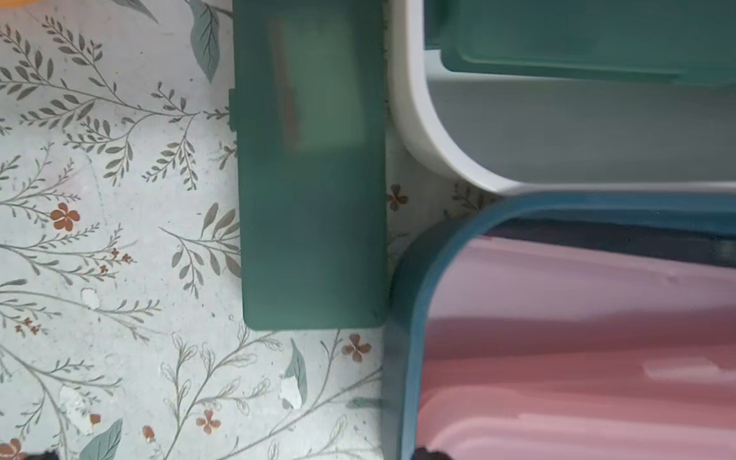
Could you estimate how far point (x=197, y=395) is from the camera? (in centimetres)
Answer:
About 21.2 cm
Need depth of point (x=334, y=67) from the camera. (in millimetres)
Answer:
About 203 mm
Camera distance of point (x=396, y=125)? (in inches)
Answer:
About 8.7 in
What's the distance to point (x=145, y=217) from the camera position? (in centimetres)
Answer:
About 20.1 cm
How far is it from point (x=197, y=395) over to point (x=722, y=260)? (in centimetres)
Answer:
About 25.2 cm
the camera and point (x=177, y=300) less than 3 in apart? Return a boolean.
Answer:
False
